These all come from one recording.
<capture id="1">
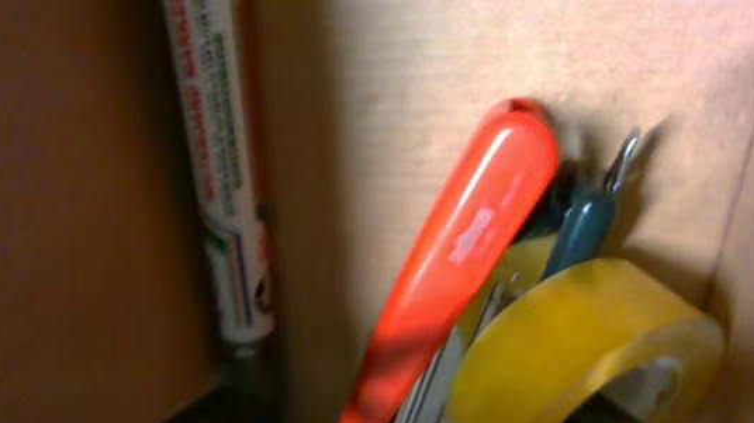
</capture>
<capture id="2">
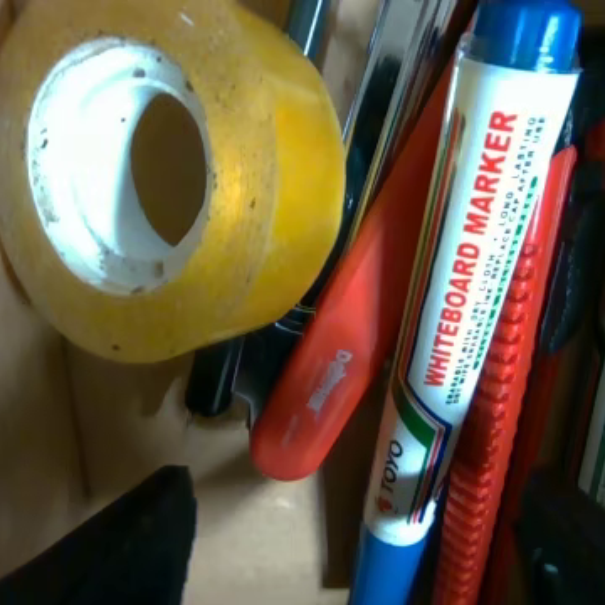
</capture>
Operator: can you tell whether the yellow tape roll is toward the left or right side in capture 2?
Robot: Left.
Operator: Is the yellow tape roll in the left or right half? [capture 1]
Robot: Right.
